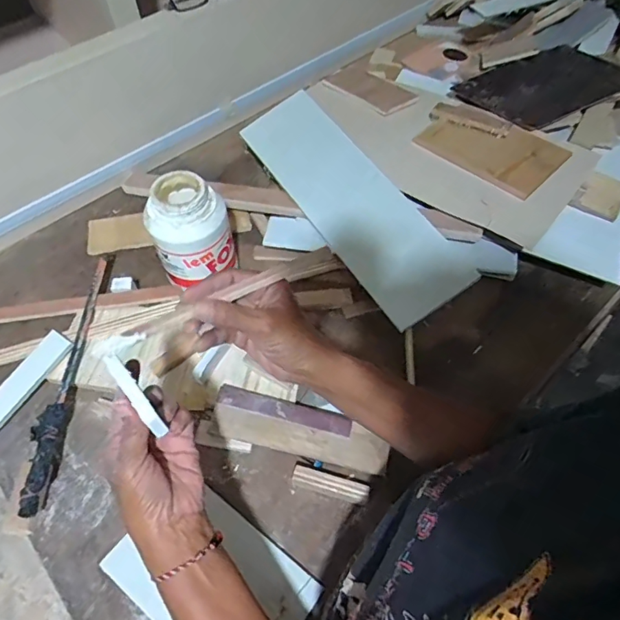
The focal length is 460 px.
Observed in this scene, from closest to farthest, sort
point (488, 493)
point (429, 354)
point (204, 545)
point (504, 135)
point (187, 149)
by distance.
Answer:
point (488, 493)
point (204, 545)
point (429, 354)
point (504, 135)
point (187, 149)

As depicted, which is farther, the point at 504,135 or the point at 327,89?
the point at 327,89

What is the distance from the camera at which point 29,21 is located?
3.318ft

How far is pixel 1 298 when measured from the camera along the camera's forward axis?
0.65m

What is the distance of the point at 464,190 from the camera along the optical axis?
673 mm

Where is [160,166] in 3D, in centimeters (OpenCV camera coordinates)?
(-24.2, -23.2, 74.8)

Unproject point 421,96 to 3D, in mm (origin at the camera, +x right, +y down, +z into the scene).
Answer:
(183, -352, 762)

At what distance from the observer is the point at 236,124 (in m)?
0.79

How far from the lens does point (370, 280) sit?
587mm

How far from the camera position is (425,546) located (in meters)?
0.31

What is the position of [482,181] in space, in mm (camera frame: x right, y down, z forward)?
(238, -177, 638)

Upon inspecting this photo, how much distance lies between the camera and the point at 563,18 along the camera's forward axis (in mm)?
891

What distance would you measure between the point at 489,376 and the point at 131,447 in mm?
442

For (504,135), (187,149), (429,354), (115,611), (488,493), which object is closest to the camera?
(488,493)

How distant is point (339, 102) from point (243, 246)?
0.31m

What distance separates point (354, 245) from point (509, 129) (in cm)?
29.7

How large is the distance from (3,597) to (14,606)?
0.055ft

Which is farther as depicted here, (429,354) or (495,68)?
(495,68)

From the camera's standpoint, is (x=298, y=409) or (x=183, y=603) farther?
(x=298, y=409)

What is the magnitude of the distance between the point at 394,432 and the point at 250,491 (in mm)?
194

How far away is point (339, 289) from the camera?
0.63m

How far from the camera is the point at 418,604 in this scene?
0.908 feet

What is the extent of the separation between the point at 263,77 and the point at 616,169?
110.7 cm
